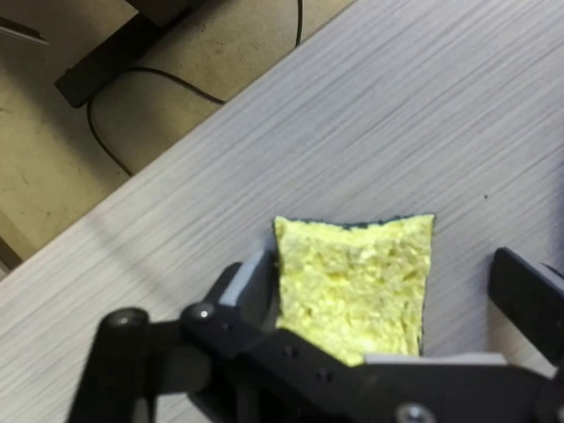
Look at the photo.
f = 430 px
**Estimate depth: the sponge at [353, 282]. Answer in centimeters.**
approximately 14 centimeters

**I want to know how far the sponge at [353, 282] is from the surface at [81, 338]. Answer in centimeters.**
approximately 10 centimeters

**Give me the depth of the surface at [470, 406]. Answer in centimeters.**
approximately 8 centimeters

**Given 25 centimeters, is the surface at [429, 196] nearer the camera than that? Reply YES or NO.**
YES

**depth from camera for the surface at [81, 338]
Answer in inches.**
approximately 6 inches

